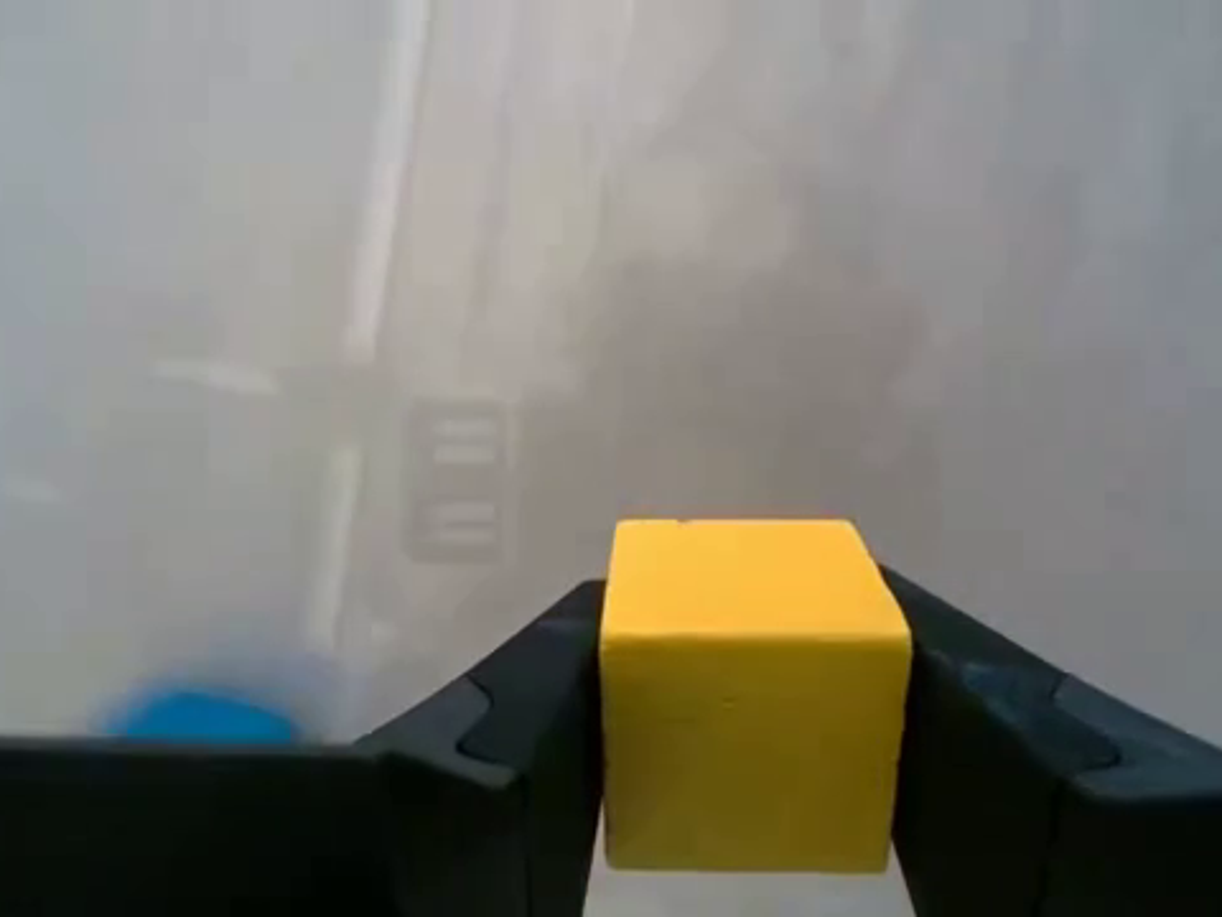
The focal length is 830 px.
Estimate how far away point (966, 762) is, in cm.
7.0
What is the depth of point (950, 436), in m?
0.148
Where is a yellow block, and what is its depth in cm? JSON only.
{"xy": [757, 689], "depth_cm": 7.5}
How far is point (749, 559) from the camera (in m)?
0.090
